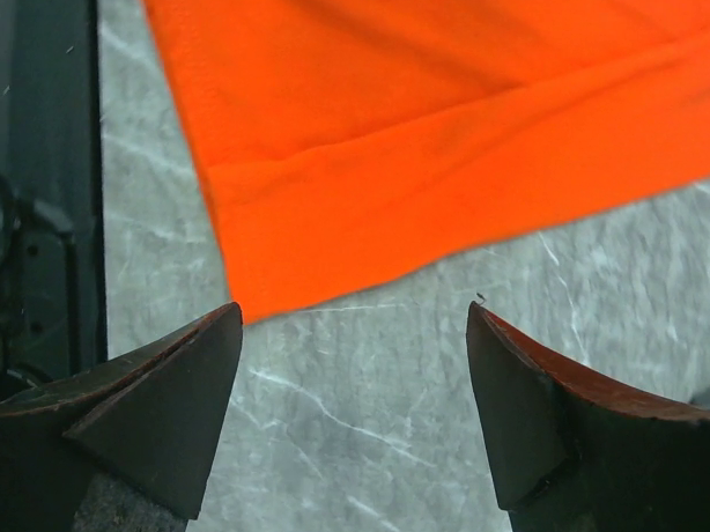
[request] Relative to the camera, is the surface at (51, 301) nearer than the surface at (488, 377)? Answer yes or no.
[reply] No
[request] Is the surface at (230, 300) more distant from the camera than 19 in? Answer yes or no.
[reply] No
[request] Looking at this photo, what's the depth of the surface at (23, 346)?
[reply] That's 9.5 in.
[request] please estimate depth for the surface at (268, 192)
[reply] Its depth is about 9.8 in.
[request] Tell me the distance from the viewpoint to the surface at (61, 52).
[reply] Roughly 9.0 in from the viewpoint.
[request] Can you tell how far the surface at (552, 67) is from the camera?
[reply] Somewhere near 10.1 in.
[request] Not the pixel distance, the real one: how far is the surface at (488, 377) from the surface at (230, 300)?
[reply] It's about 6.9 in.
